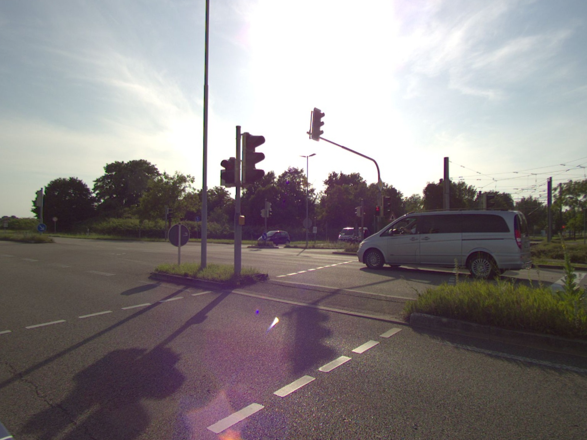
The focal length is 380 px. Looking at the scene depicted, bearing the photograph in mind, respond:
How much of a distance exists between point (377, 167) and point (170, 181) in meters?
35.0

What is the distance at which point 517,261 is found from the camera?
10.2m

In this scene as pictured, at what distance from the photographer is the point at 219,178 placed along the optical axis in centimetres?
874

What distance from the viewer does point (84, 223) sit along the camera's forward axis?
6970cm

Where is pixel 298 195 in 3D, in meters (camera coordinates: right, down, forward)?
(0.93, -5.12, 79.95)

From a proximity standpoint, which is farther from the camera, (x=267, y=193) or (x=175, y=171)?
(x=267, y=193)

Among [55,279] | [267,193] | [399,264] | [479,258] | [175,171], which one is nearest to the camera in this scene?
[55,279]

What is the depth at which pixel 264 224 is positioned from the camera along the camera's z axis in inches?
2654

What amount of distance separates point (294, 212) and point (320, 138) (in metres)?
51.7

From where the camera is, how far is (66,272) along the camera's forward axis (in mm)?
10783

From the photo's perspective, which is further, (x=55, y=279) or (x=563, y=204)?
(x=563, y=204)

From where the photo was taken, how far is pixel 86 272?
35.9ft

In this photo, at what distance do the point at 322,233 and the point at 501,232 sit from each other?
54.6 m

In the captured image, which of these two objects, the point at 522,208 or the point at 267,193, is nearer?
the point at 522,208

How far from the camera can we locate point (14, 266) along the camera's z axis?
41.0ft

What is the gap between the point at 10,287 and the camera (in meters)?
8.24

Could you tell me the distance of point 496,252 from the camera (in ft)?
35.1

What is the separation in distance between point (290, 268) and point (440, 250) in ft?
15.0

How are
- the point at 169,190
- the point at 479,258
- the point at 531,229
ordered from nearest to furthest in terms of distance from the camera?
the point at 531,229, the point at 479,258, the point at 169,190

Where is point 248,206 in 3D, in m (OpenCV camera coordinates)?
(-8.32, -2.38, 69.63)

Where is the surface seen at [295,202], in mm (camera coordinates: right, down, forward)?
(354, -3608, 78475)

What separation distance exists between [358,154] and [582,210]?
155 feet

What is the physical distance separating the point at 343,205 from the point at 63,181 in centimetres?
5599
